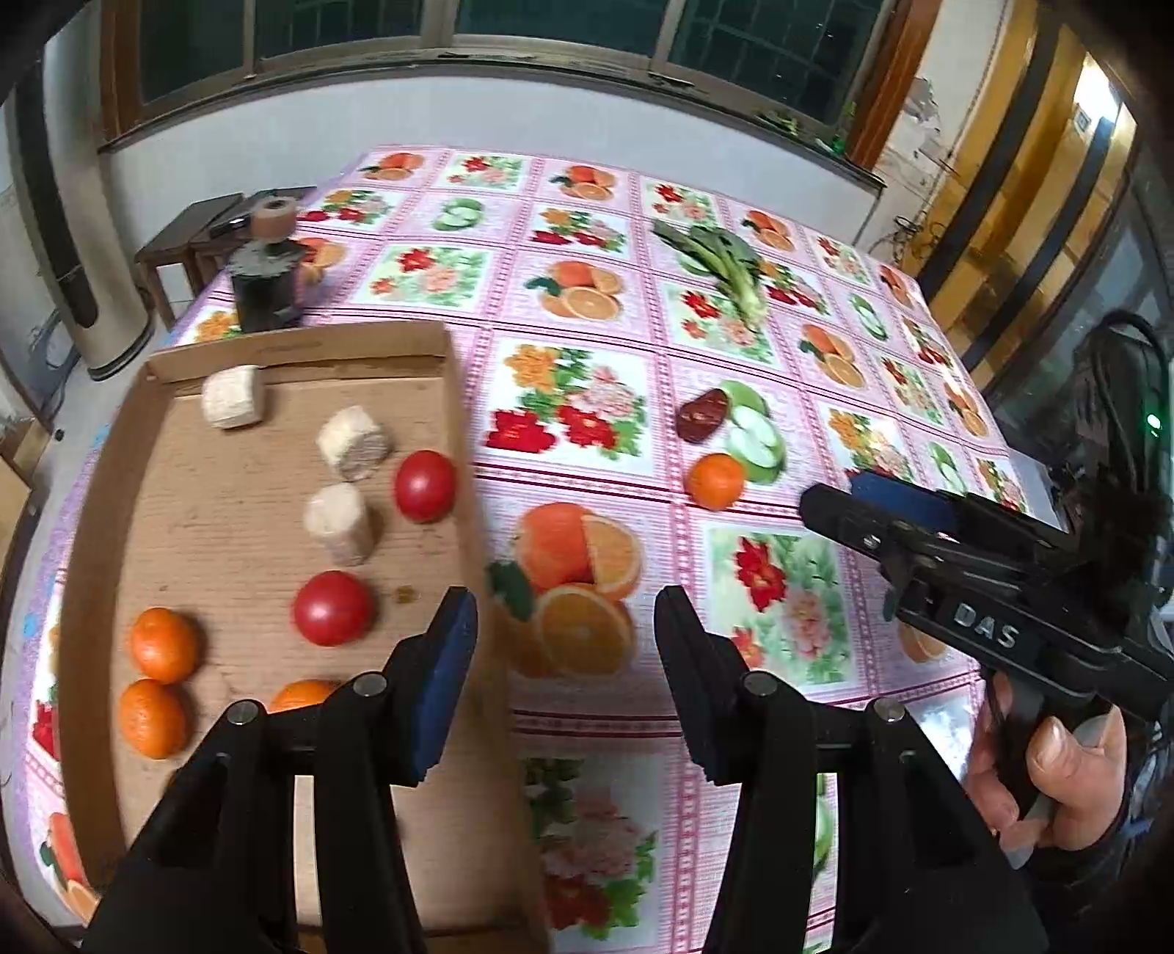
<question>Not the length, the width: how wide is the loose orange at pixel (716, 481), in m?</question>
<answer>~0.033 m</answer>
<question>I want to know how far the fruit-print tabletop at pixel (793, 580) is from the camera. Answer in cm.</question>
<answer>~22.9 cm</answer>
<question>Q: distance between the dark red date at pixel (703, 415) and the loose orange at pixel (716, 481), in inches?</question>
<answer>~1.8 in</answer>
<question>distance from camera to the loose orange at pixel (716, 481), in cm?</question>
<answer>~22.8 cm</answer>
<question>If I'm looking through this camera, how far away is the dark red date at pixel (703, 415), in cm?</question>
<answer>~25.2 cm</answer>
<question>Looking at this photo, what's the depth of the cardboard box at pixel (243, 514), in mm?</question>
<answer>~185 mm</answer>
